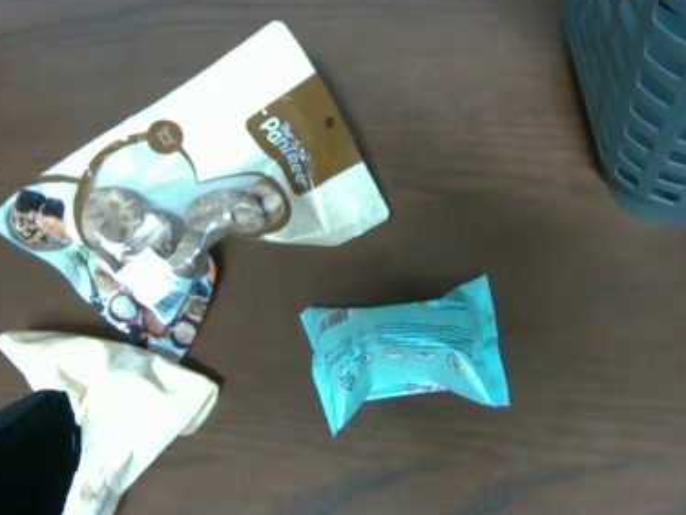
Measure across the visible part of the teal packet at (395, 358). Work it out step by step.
Actual span: about 11.0 cm
Edges: (315, 373), (496, 341)
Span in the image = sqrt((496 - 315)^2 + (373 - 341)^2) = 184 px
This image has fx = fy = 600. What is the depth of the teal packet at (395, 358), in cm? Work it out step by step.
Depth = focal length * actual span / span in the image = 600 * 11.0 / 184 = 35.9 cm
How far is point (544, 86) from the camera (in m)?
0.472
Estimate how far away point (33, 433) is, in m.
0.082
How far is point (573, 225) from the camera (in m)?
0.412
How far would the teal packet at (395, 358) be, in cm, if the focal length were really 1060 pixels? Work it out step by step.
Depth = focal length * actual span / span in the image = 1060 * 11.0 / 184 = 63.4 cm
